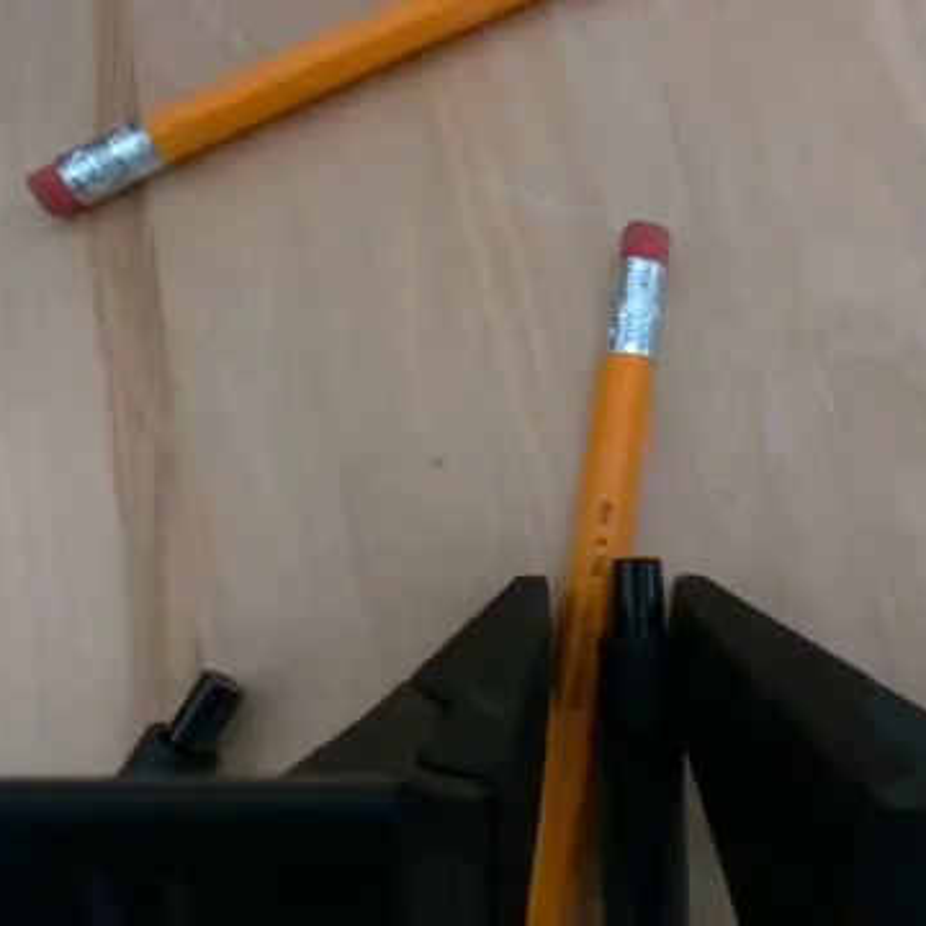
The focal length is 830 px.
Horizontally, relative to the pencil at (379, 39), is the red eraser at (646, 240) left or right in the picture? Right.
in the photo, does the pencil at (379, 39) have to go down or up to get to the red eraser at (646, 240)? Down.
